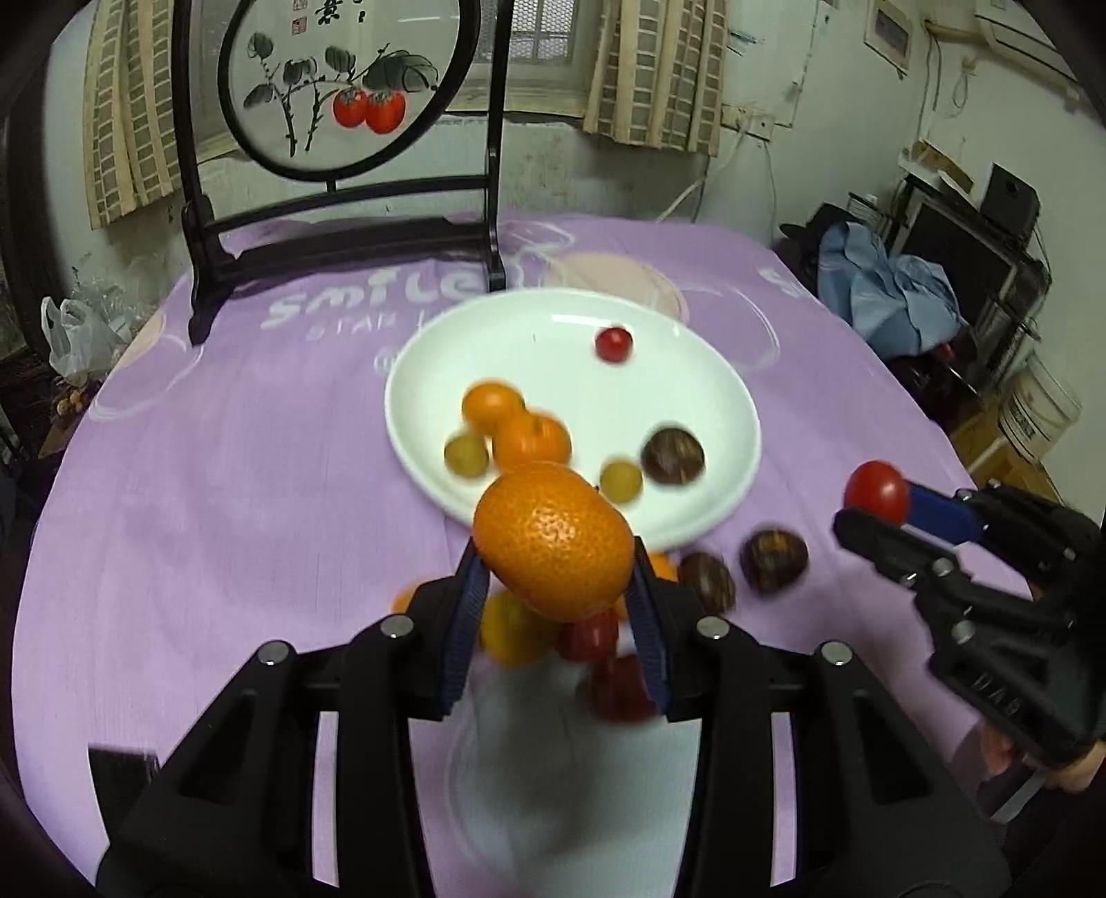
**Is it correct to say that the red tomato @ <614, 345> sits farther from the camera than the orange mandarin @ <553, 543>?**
yes

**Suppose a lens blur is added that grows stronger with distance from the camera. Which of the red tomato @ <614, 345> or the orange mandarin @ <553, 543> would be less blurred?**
the orange mandarin

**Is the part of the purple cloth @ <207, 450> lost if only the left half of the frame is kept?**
no

